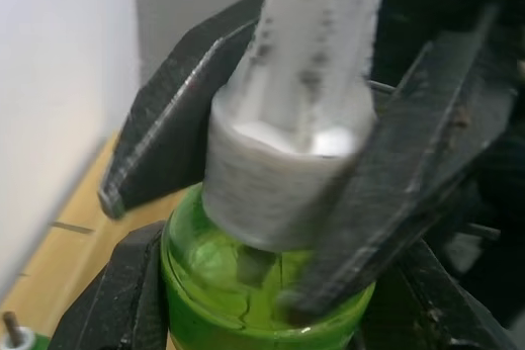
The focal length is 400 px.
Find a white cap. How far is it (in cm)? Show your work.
Location: (291, 120)
Edge pixels: (218, 94), (372, 109)
Size in the image = sqrt((372 - 218)^2 + (109 - 94)^2) = 155 px
Actual size: about 2.3 cm
Distance = focal length * actual size / size in the image = 400 * 2.3 / 155 = 5.9 cm
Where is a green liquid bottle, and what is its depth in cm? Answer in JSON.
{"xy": [231, 333], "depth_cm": 6.4}
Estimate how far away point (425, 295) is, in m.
0.064
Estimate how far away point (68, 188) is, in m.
0.480
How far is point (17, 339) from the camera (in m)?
0.253
